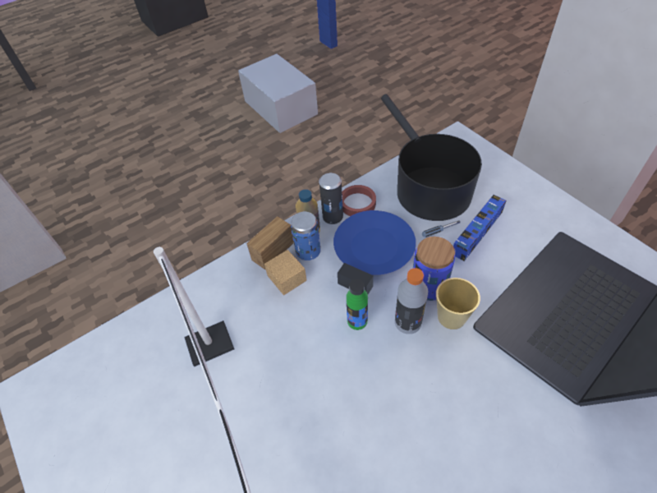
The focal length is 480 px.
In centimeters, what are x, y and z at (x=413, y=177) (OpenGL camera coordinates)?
(22.9, 18.5, -129.5)

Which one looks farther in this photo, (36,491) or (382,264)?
(382,264)

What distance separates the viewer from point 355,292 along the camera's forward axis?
924 millimetres

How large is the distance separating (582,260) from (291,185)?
171.4 cm

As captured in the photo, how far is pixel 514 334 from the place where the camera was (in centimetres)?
98.9

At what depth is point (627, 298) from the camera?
1.02 metres

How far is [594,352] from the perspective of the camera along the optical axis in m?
0.95

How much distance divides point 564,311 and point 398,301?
0.37 m

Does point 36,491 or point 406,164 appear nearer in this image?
point 36,491

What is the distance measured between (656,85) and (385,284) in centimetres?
133.6

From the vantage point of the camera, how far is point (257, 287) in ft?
3.64

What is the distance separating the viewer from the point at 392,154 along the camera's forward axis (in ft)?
8.81

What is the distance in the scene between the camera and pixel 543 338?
3.215 feet

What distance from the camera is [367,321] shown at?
1033 mm

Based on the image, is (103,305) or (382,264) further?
(103,305)

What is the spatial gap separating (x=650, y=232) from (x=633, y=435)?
68.28 inches

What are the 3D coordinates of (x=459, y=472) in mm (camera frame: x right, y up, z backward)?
(231, -399, -846)
